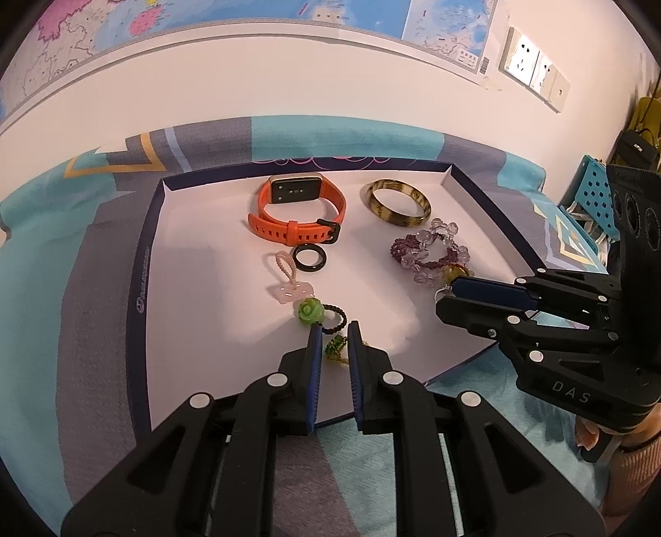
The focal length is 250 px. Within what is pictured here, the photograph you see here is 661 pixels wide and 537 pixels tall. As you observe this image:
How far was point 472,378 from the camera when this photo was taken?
5.13 inches

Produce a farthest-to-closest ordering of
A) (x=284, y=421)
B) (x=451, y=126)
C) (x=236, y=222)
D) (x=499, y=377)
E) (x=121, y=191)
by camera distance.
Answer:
1. (x=451, y=126)
2. (x=121, y=191)
3. (x=236, y=222)
4. (x=499, y=377)
5. (x=284, y=421)

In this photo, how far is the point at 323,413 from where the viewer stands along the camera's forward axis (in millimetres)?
108

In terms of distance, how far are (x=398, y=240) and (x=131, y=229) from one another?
21.5 cm

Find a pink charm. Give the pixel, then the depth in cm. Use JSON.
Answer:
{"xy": [289, 289], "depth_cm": 14.8}

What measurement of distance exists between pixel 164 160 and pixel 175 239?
0.121 m

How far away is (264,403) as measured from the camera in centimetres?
6.6

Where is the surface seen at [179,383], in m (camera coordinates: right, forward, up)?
(-0.078, 0.102, -0.060)

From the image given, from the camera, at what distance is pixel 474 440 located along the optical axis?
0.156ft

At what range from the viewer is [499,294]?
13.1 centimetres

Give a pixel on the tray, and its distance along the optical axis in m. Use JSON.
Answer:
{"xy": [142, 263], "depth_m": 0.116}

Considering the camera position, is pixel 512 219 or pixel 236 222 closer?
pixel 236 222

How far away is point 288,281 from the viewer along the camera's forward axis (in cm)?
15.3

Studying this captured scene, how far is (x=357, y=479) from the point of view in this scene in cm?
8.9

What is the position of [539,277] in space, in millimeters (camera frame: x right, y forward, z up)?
(141, 131, -8)

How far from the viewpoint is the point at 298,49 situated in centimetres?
18.5

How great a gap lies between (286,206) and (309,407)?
6.24 inches

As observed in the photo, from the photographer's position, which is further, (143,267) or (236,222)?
(236,222)

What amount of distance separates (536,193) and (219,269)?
22.57 inches
